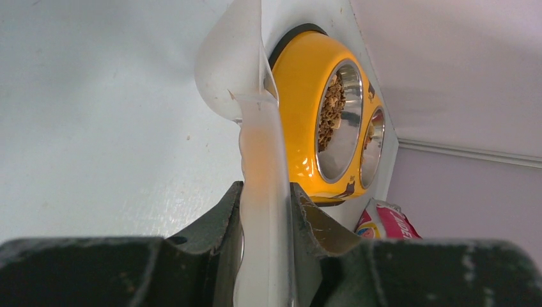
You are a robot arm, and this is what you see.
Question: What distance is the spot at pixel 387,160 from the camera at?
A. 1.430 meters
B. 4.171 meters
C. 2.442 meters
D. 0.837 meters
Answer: D

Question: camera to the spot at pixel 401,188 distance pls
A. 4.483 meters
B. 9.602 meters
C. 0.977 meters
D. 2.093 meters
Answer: C

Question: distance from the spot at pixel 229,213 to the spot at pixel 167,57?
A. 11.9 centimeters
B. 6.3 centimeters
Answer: A

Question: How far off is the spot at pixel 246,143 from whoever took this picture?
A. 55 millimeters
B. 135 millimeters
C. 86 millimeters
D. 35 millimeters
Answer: B

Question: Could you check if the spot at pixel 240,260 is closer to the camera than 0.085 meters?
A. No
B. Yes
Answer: A

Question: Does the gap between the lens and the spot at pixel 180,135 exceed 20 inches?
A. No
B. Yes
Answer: A

